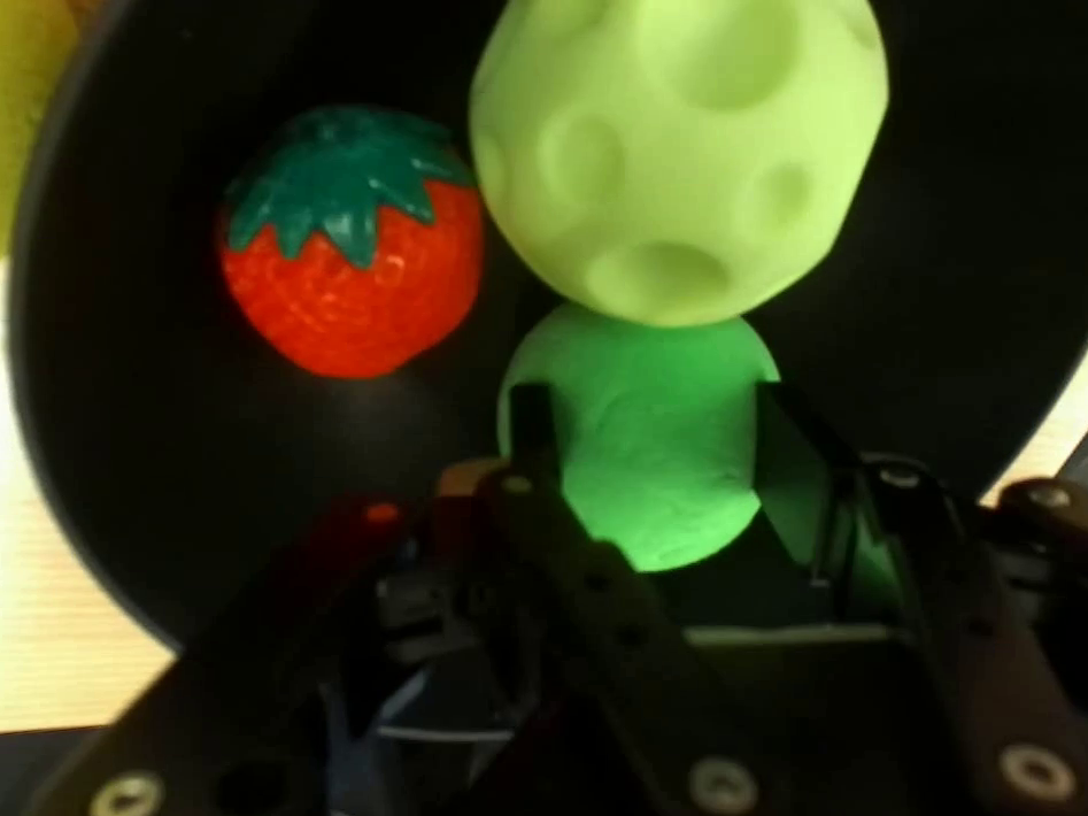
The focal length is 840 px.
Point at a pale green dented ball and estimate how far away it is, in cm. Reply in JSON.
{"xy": [681, 162], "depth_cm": 11.4}
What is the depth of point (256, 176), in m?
0.138
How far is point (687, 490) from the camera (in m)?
0.156
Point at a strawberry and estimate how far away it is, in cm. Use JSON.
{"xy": [361, 281], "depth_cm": 13.6}
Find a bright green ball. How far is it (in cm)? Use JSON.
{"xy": [661, 494], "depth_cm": 15.6}
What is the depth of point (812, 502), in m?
0.133
